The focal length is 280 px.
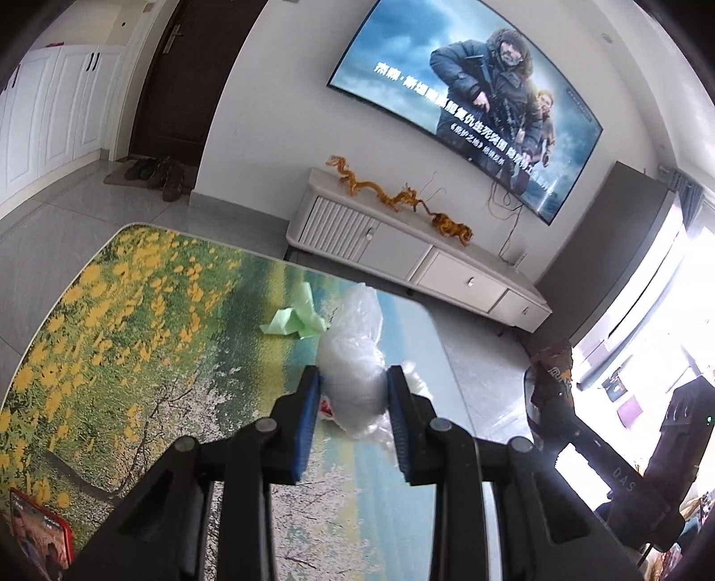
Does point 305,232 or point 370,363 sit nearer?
point 370,363

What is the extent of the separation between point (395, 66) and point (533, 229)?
135.5cm

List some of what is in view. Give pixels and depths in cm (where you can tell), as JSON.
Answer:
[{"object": "crumpled green paper", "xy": [297, 319], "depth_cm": 31.9}, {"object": "crumpled clear plastic bag", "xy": [353, 353]}, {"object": "printed tabletop", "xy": [134, 335], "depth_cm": 22.4}]

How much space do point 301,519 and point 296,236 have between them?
110.7cm

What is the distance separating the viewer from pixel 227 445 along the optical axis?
6.9 centimetres

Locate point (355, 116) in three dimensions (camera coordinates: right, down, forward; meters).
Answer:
(0.008, -0.855, 1.065)

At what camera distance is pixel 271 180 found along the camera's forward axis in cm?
124.4

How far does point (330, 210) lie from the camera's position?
1089 mm

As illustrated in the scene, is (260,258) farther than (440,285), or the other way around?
(440,285)

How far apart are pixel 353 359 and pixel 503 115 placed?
4.980ft

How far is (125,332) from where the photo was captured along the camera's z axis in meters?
0.220

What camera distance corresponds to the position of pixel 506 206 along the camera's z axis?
142.4 centimetres

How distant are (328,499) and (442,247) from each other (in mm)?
1223

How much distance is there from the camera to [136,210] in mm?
1031

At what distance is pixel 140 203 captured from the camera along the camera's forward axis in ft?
3.559

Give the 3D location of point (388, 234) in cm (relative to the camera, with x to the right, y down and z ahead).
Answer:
(15.3, -29.2, 118.3)

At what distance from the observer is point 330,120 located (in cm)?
107.4

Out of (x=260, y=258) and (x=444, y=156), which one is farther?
(x=444, y=156)
